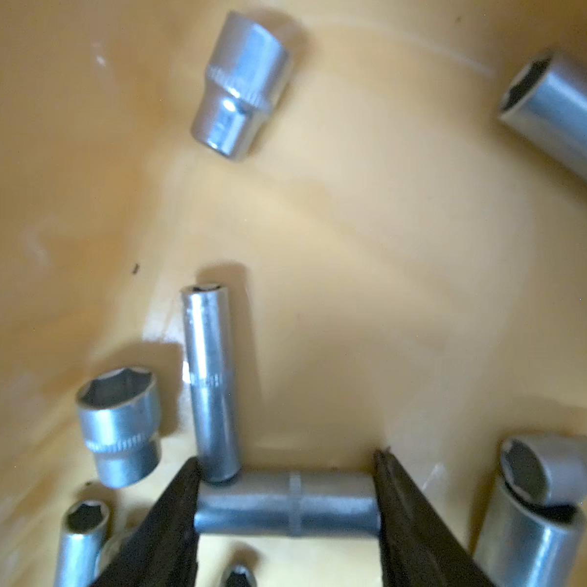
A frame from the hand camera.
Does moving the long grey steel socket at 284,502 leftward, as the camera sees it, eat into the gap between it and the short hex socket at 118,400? yes
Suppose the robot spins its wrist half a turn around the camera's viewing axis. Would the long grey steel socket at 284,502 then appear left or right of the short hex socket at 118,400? left
